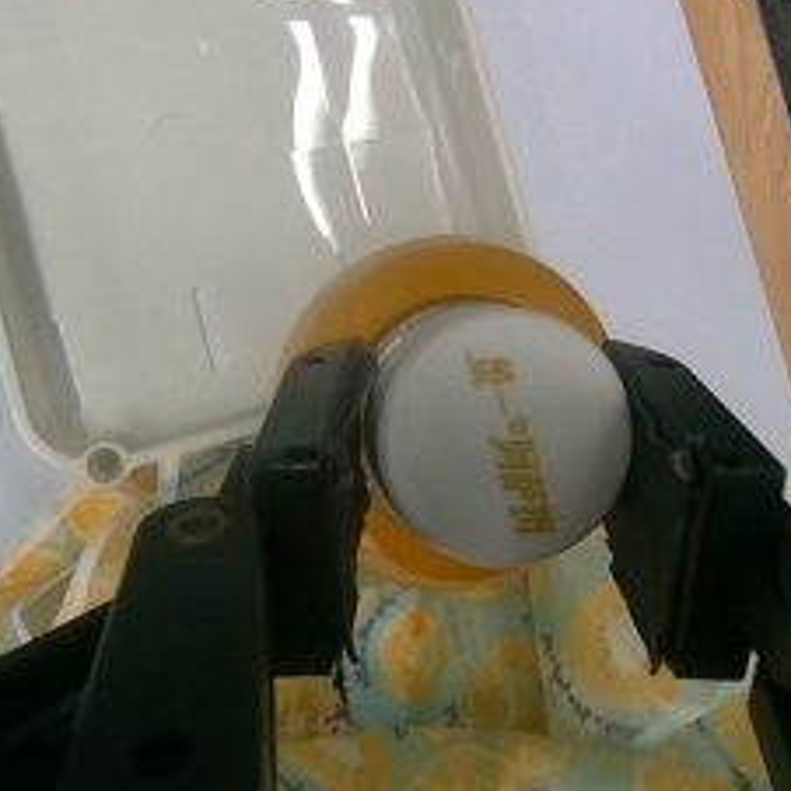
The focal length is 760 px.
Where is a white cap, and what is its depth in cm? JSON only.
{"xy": [502, 425], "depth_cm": 9.2}
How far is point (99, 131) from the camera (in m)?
0.302
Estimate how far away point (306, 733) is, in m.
0.295
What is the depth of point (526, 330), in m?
0.093
